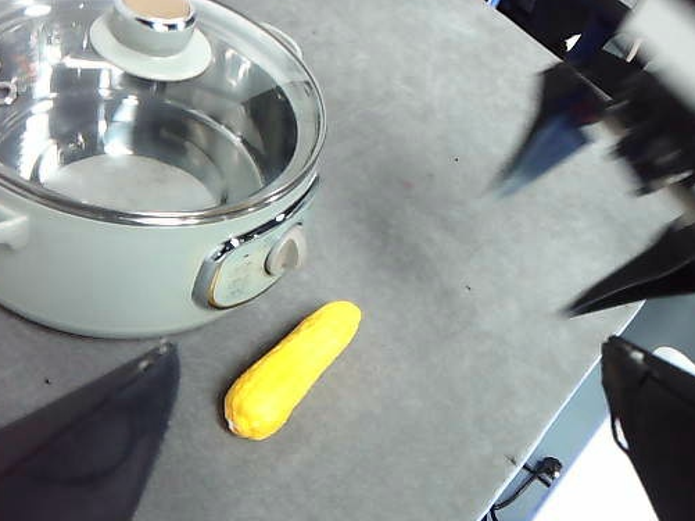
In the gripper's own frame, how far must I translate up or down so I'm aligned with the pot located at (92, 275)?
down: 3.0 in
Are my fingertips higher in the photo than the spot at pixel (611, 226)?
no
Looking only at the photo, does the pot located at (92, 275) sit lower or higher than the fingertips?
higher
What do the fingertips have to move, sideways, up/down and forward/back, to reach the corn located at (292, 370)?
left: 2.7 in, then down: 6.5 in, then forward: 10.0 in
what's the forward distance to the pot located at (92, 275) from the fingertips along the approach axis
8.4 in
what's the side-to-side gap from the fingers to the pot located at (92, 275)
left: 6.7 in
